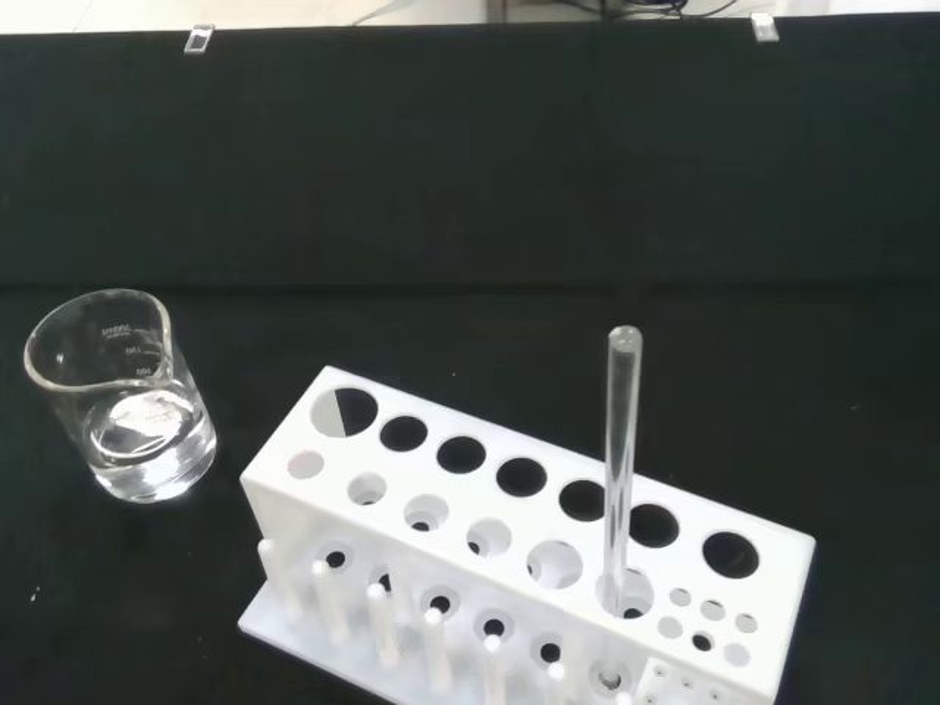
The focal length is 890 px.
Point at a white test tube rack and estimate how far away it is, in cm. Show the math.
Position in the image: (478, 522)
Opposite edges: (247, 494), (781, 680)
Size in the image = sqrt((781 - 247)^2 + (680 - 494)^2) = 565 px
Physical size ≈ 22.6 cm
Depth = focal length * physical size / size in the image = 890 * 22.6 / 565 = 35.6 cm
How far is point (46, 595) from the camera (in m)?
0.448
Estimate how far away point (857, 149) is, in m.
0.671
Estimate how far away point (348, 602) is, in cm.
42.8
